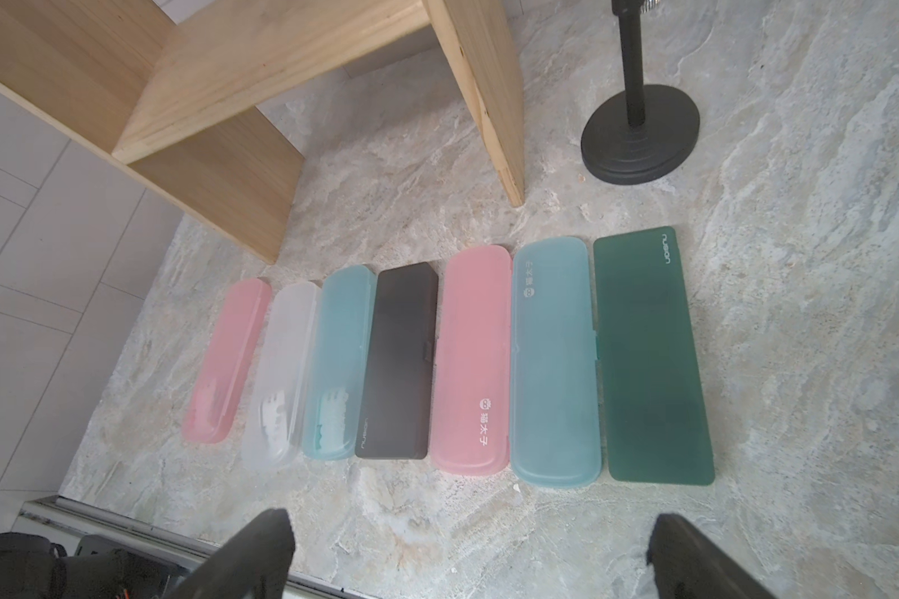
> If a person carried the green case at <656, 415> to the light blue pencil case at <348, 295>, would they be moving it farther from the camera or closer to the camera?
Farther.
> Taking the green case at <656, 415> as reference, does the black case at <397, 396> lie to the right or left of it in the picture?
Left.
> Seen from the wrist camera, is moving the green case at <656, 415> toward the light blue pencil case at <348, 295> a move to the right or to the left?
Left.
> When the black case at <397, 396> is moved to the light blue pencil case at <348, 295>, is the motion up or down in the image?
Up.
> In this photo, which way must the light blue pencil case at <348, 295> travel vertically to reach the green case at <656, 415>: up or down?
Down.
